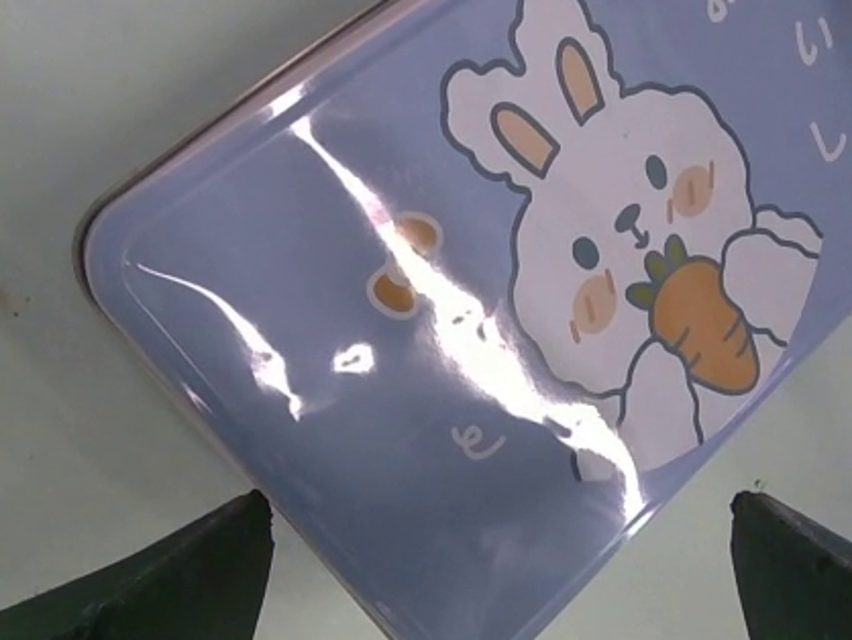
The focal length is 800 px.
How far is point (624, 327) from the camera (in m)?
0.164
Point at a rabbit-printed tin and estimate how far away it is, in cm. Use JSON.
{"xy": [484, 272], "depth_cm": 14.7}
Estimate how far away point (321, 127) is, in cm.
13.0
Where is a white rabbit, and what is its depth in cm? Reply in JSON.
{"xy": [632, 176], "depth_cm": 16.0}
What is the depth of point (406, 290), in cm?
14.0
